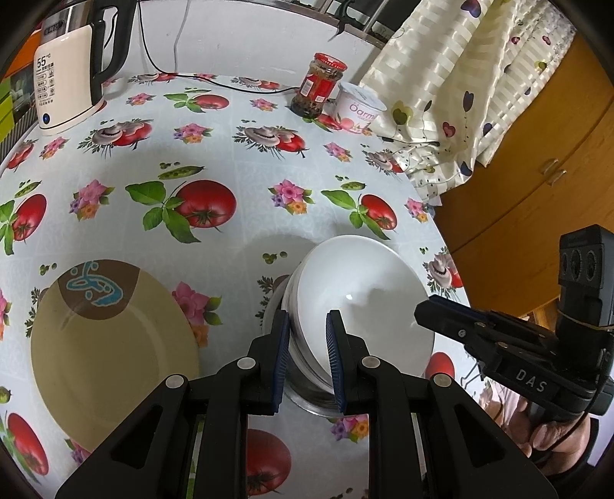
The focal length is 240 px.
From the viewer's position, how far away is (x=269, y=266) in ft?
0.74

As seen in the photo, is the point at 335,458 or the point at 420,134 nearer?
the point at 335,458

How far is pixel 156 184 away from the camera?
21.4 centimetres

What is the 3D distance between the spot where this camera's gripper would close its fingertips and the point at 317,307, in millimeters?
29

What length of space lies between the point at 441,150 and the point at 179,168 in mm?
697

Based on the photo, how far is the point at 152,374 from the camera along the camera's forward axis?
0.404 feet

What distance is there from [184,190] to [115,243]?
0.10 metres

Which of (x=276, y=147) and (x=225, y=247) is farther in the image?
(x=276, y=147)

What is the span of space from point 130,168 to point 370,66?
2.310ft

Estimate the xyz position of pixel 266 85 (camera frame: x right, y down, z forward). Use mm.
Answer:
(-91, -403, 438)

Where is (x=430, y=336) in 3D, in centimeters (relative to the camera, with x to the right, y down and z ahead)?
(9.1, 5.7, 14.9)

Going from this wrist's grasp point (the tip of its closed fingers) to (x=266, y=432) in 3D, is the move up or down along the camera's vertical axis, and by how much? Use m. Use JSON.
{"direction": "down", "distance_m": 0.106}

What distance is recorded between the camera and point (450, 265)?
1.147 feet

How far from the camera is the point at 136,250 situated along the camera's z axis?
0.18 meters

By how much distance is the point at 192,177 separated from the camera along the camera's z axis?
0.24 metres

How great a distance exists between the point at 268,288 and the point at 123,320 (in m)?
0.13

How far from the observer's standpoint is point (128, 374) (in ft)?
0.38

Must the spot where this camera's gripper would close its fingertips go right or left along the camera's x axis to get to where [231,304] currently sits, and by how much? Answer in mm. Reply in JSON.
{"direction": "left", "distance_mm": 63}

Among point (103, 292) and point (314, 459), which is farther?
point (314, 459)

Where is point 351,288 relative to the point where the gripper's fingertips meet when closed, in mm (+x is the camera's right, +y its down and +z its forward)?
(36, -12, 48)

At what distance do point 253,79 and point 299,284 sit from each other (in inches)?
21.11

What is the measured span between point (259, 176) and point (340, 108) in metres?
0.28

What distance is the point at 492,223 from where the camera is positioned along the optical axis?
751 millimetres

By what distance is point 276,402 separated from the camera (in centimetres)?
6.8

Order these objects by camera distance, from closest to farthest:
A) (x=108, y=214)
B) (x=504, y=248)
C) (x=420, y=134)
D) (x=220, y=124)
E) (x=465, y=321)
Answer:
(x=465, y=321) < (x=108, y=214) < (x=220, y=124) < (x=420, y=134) < (x=504, y=248)

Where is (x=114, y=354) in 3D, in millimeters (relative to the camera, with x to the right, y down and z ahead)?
(-136, 69, 117)

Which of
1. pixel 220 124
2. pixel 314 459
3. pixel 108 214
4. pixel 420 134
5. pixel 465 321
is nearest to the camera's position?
pixel 465 321
